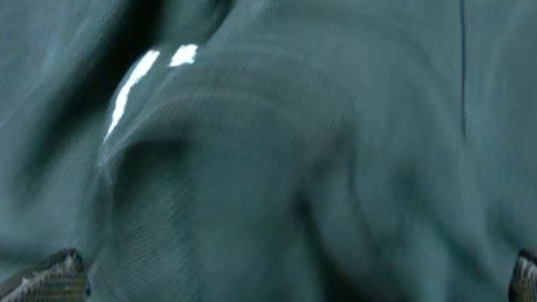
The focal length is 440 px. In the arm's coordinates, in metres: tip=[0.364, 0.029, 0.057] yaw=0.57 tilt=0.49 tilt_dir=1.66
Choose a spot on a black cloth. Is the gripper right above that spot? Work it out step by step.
Black cloth: at (252, 46)
Spot straight below the gripper: (255, 204)
Offset right in the image ~ -0.002 m
Offset up in the image ~ 0.057 m
Image right, in the arm's axes = (cos(yaw), sin(yaw)) = (cos(0.57), sin(0.57)) = (0.842, 0.540)
Image up, in the arm's axes = (-sin(yaw), cos(yaw)) = (-0.540, 0.842)
Move = offset right * image right + offset up * image up = -0.002 * (0.842, 0.540) + 0.057 * (-0.540, 0.842) = (-0.032, 0.047) m
New position = tip + move = (0.364, 0.029) + (-0.032, 0.047) = (0.332, 0.076) m
Distance to move = sqrt((-0.032)**2 + 0.047**2) = 0.057 m
Lined up (within 0.02 m)? 0.057 >= 0.02, so no
